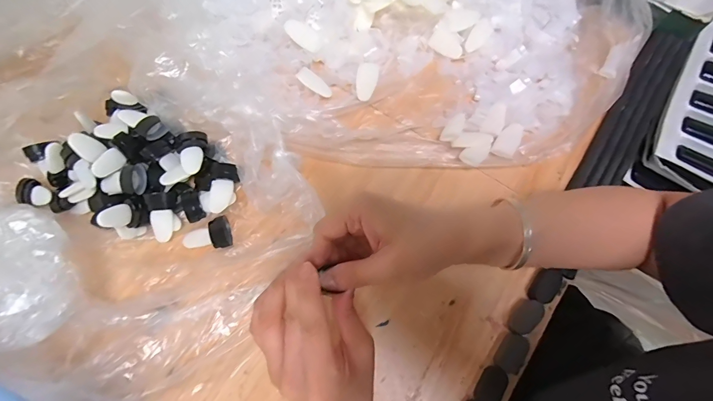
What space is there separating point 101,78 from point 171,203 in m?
0.150

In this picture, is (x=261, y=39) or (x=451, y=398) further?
(x=261, y=39)

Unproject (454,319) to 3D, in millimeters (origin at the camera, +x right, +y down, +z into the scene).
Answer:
(101, 122, 350)

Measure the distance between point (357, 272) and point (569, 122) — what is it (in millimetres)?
321

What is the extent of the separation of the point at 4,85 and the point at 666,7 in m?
0.712

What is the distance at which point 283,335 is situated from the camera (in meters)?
0.230

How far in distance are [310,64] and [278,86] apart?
0.050 meters

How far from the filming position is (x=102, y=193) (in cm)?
37.3

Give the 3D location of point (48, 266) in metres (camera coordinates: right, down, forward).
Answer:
(-0.271, 0.058, 0.301)

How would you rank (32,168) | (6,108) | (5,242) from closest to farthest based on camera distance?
(5,242) → (6,108) → (32,168)

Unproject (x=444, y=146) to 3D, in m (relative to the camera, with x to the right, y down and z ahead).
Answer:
(0.100, -0.061, 0.390)

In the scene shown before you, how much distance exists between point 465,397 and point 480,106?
1.023 ft

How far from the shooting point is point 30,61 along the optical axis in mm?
327

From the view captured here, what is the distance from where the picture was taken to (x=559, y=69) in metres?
0.405

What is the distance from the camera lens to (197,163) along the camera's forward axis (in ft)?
1.179

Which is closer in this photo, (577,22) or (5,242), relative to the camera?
(5,242)

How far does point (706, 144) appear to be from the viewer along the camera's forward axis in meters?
0.419

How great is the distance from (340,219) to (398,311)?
6.05 inches

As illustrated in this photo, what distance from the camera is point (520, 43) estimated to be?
417mm

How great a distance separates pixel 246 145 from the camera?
358 millimetres

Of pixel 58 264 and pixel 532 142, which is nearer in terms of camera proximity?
pixel 58 264

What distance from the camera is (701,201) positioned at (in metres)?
0.264

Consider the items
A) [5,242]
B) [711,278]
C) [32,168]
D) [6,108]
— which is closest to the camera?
[711,278]
